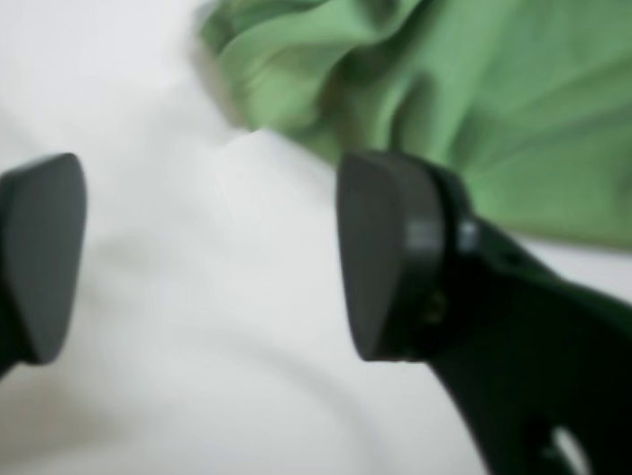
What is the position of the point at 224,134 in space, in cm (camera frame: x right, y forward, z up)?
(-4.2, 21.9, 4.7)

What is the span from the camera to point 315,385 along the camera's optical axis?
8.98 inches

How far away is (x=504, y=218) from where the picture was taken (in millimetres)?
200

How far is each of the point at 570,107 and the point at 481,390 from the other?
143 mm

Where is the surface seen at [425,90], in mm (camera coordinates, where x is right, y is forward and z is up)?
(37, 180, 52)

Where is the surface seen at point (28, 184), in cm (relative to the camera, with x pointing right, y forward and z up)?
(-5.1, 8.0, 0.9)

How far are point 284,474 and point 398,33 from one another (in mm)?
200

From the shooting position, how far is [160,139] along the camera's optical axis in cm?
22.6

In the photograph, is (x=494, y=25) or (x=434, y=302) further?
(x=494, y=25)

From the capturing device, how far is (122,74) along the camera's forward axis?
0.225 m

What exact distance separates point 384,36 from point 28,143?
0.628 feet

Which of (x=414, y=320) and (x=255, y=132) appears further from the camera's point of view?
(x=255, y=132)

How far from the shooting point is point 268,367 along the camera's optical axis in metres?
0.232

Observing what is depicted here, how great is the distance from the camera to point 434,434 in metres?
0.221

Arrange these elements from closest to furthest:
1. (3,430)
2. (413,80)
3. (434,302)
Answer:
(434,302) < (413,80) < (3,430)

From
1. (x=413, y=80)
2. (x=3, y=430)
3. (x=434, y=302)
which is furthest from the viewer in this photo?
(x=3, y=430)

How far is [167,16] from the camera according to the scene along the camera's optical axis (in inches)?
8.51

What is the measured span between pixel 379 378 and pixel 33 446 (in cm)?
21.0

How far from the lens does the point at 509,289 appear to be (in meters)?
0.076

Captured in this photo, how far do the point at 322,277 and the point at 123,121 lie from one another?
123 mm

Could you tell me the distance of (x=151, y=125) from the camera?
22.6 centimetres

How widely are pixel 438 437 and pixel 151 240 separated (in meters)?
0.154

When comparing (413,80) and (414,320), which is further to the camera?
(413,80)
